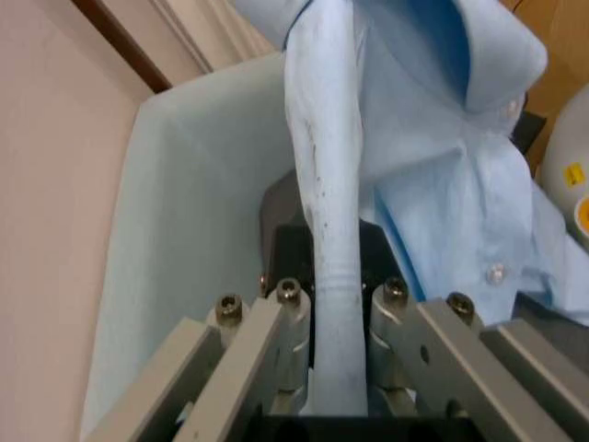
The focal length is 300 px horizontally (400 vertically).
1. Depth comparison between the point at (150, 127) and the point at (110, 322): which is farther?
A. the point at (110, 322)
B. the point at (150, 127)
B. the point at (150, 127)
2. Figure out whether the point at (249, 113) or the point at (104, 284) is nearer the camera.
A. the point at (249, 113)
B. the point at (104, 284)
B. the point at (104, 284)
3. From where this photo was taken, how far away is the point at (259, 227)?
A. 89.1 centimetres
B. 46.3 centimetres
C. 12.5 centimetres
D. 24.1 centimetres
A. 89.1 centimetres
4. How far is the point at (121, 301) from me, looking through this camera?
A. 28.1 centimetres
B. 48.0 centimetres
B. 48.0 centimetres
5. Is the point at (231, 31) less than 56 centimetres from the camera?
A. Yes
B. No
B. No
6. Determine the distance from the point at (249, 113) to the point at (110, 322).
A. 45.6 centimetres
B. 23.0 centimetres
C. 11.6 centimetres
A. 45.6 centimetres
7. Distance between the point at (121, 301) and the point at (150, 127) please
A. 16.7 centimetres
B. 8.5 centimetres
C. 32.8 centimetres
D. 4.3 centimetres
C. 32.8 centimetres
